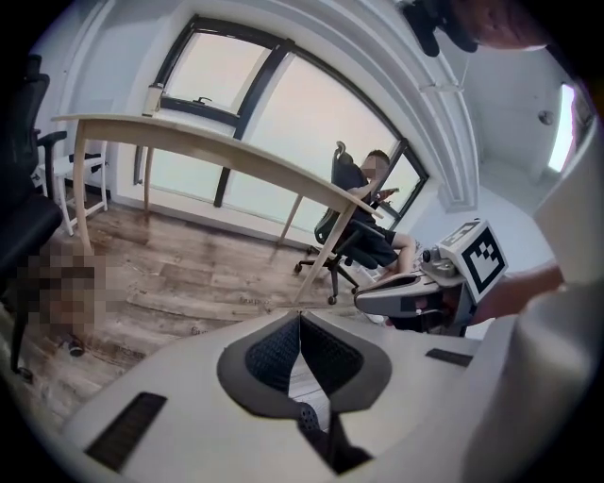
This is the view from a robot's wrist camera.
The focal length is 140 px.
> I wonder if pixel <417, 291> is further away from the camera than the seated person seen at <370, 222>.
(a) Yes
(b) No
(b) No
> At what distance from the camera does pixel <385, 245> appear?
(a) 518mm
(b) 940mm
(b) 940mm
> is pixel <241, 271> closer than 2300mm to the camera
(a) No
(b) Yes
(b) Yes
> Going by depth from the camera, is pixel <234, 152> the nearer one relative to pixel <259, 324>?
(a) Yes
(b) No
(b) No
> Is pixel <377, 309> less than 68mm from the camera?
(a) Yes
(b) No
(b) No
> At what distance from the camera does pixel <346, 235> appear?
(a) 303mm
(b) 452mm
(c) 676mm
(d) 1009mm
(d) 1009mm
